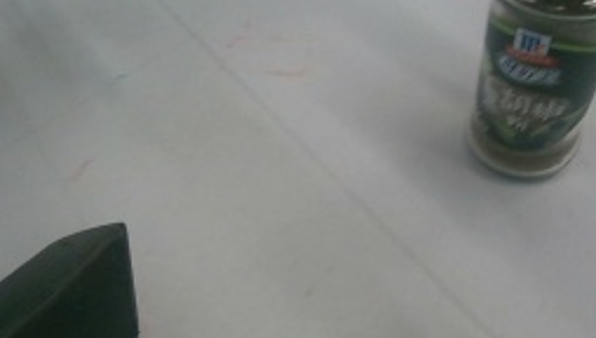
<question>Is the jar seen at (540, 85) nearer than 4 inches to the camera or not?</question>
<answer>Nope</answer>
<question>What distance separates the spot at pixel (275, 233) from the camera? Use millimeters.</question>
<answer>About 195 millimeters.</answer>
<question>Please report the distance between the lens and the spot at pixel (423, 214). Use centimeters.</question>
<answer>Roughly 18.7 centimeters.</answer>
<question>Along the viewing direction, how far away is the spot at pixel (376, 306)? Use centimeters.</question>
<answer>17.0 centimeters or so.</answer>
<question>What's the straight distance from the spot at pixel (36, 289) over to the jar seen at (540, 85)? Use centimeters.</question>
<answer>The distance is about 14.0 centimeters.</answer>
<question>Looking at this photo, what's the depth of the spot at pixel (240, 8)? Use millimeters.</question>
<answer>The spot at pixel (240, 8) sits about 278 millimeters away.</answer>
